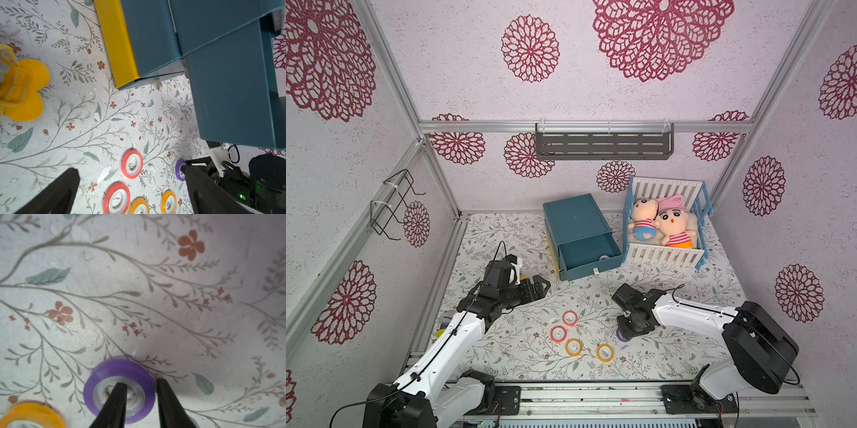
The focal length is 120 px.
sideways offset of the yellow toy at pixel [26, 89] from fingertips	Left 5.7 inches
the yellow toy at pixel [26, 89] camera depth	6.3 inches
